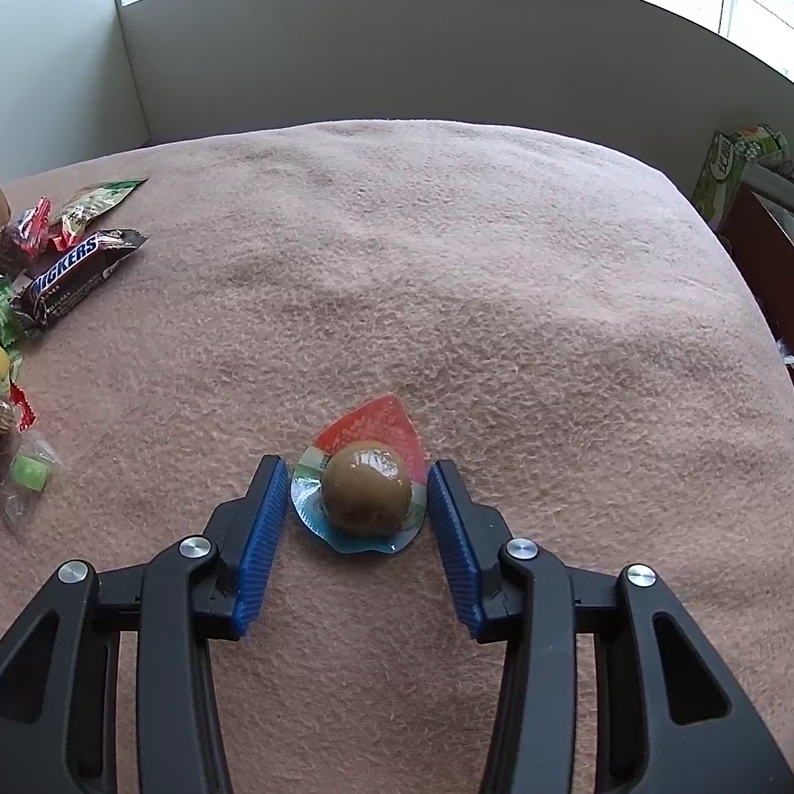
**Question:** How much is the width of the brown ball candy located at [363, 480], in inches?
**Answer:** 1.0 inches.

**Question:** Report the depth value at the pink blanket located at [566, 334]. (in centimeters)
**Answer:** 14.7 centimeters.

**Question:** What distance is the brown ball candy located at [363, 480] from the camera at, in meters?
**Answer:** 0.106 meters.

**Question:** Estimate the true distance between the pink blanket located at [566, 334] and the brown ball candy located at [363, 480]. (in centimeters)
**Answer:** 9.9 centimeters.

